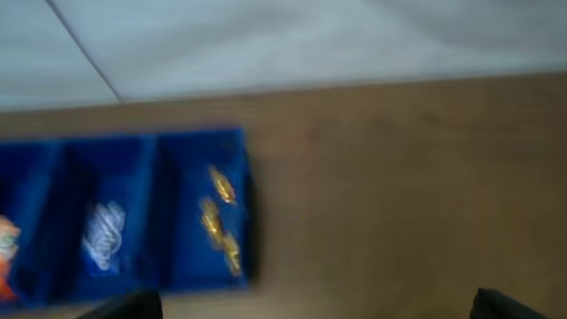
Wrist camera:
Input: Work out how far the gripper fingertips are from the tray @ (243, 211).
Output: Roughly 23.2 centimetres
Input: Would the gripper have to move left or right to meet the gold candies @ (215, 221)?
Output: Left
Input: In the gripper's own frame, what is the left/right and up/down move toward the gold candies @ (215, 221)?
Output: Left by 12.5 centimetres, then down by 14.2 centimetres
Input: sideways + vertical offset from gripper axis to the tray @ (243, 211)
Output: Left by 7.7 centimetres, then down by 9.8 centimetres
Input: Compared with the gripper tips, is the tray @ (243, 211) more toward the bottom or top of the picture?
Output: Top
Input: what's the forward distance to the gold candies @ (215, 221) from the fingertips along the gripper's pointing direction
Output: Roughly 24.2 centimetres
